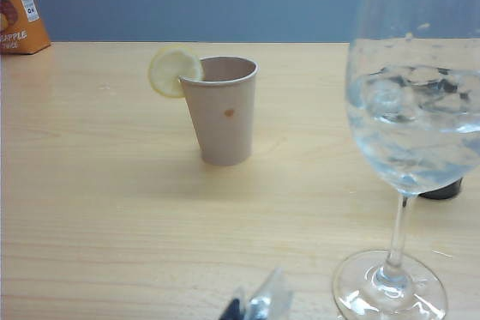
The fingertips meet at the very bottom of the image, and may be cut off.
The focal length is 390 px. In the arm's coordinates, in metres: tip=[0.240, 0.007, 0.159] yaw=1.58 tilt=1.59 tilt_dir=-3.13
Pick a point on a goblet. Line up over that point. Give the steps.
Goblet: pixel (429, 106)
Spot straight below the gripper: below the image
Offset right in the image ~ 0.071 m
Offset up in the image ~ 0.088 m
Image right, in the arm's axes = (cos(yaw), sin(yaw)) = (cos(1.58), sin(1.58)) = (-0.009, 1.000)
Image up, in the arm's axes = (-sin(yaw), cos(yaw)) = (-1.000, -0.009)
Move = offset right * image right + offset up * image up = 0.071 * (-0.009, 1.000) + 0.088 * (-1.000, -0.009) = (-0.089, 0.070) m
Goal = tip + move = (0.240, 0.007) + (-0.089, 0.070) = (0.151, 0.077) m
Length of the move = sqrt((-0.089)**2 + 0.070**2) = 0.113 m
Lined up before the move (within 0.02 m)? 0.113 >= 0.02, so no
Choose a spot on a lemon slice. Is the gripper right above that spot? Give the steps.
Lemon slice: pixel (171, 73)
Spot straight below the gripper: below the image
Offset right in the image ~ -0.094 m
Offset up in the image ~ 0.280 m
Image right, in the arm's axes = (cos(yaw), sin(yaw)) = (cos(1.58), sin(1.58)) = (-0.009, 1.000)
Image up, in the arm's axes = (-sin(yaw), cos(yaw)) = (-1.000, -0.009)
Move = offset right * image right + offset up * image up = -0.094 * (-0.009, 1.000) + 0.280 * (-1.000, -0.009) = (-0.279, -0.097) m
Goal = tip + move = (0.240, 0.007) + (-0.279, -0.097) = (-0.039, -0.090) m
Length of the move = sqrt((-0.279)**2 + (-0.097)**2) = 0.295 m
Lined up (within 0.02 m)? 0.295 >= 0.02, so no
